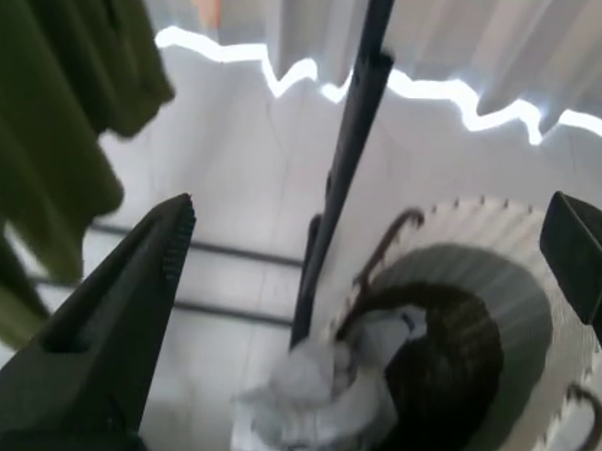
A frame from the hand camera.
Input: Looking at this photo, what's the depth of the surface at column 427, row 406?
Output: The surface at column 427, row 406 lies at roughly 37.7in from the camera.
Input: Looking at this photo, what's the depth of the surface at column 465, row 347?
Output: The surface at column 465, row 347 lies at roughly 38.5in from the camera.
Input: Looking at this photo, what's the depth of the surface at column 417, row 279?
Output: The surface at column 417, row 279 lies at roughly 35.2in from the camera.
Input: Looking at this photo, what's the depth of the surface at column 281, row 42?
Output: The surface at column 281, row 42 lies at roughly 46.7in from the camera.
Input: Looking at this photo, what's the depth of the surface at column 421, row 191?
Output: The surface at column 421, row 191 lies at roughly 46.7in from the camera.
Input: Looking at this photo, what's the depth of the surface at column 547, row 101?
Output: The surface at column 547, row 101 lies at roughly 48.9in from the camera.
